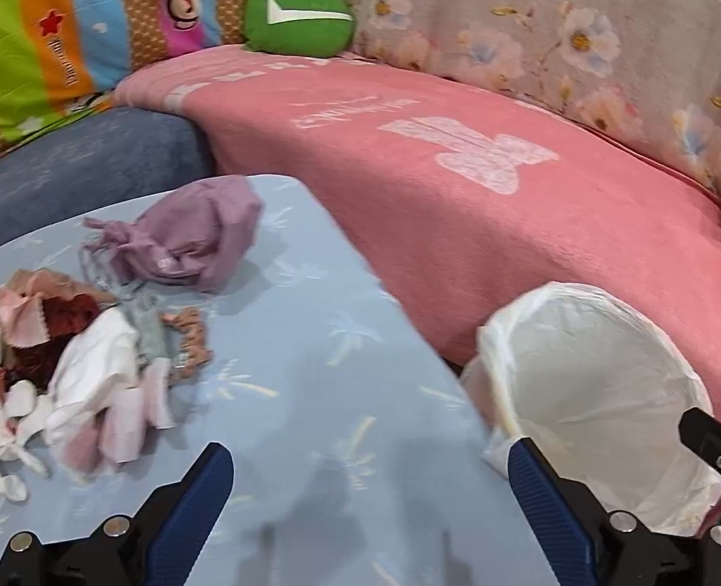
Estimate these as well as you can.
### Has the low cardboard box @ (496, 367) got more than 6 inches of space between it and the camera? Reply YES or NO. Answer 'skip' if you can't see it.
skip

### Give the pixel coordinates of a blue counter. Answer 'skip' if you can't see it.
(300, 380)

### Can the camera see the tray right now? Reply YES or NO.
NO

